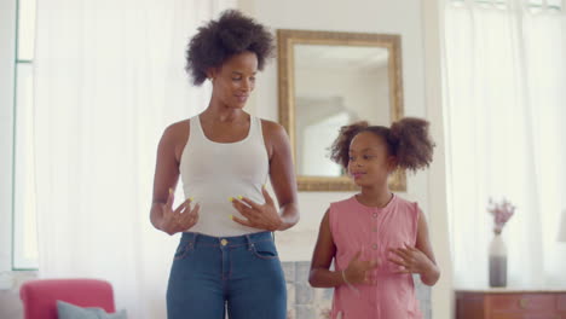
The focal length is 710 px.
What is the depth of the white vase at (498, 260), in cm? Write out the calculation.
Edges: (497, 233), (497, 287)
True size ≈ 33.1 cm
Size in the image = 287 − 233 = 54 px
Depth = focal length × true size ÷ size in the image = 710 × 33.1 ÷ 54 = 435.2 cm
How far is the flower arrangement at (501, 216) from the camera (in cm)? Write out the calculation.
Edges: (501, 200), (500, 233)
True size ≈ 20.9 cm
Size in the image = √((501 − 500)² + (233 − 200)²) = 33 px
Depth = focal length × true size ÷ size in the image = 710 × 20.9 ÷ 33 = 449.7 cm
